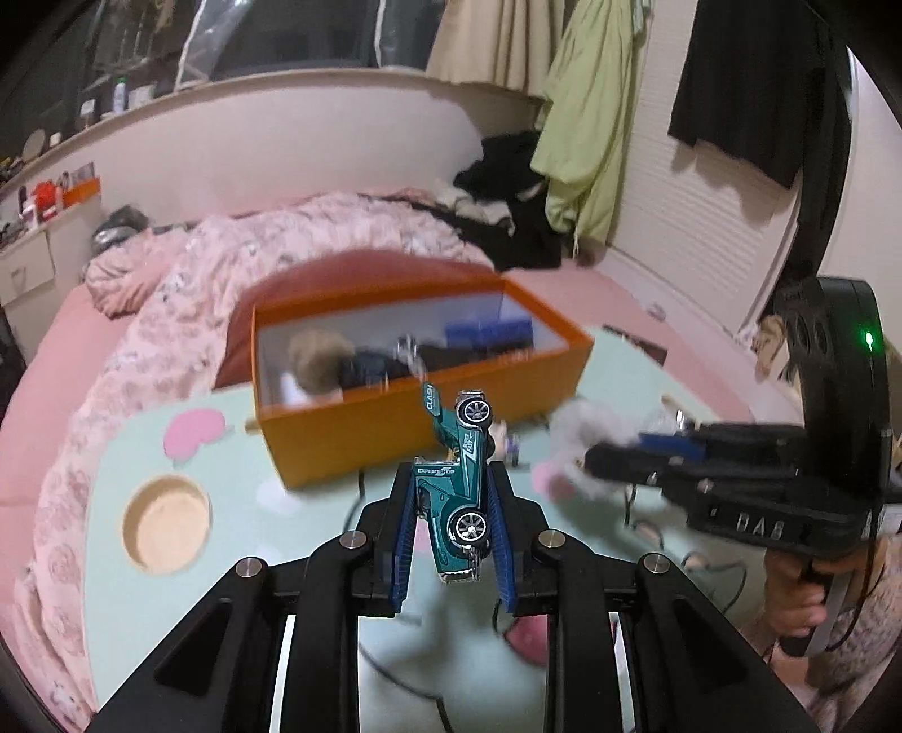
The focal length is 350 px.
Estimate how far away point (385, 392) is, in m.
0.18
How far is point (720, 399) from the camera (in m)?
0.63
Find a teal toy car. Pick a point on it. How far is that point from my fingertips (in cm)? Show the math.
Where the fingertips would meet: at (449, 473), depth: about 13.1 cm
Teal toy car: at (449, 487), depth: about 10.0 cm
Forward = object depth - fingertip depth = 10.0 - 13.1 = -3.1 cm
Right of the fingertips: about 0.0 cm
Down from the fingertips: about -0.4 cm
Straight-line distance = sqrt(forward^2 + right^2 + down^2) = sqrt((-3.1)^2 + 0.0^2 + (-0.4)^2) = 3.1 cm
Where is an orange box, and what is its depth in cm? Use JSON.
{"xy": [377, 426], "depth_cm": 19.2}
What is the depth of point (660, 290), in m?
0.90
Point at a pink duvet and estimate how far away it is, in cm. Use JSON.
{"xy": [167, 357], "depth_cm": 39.7}
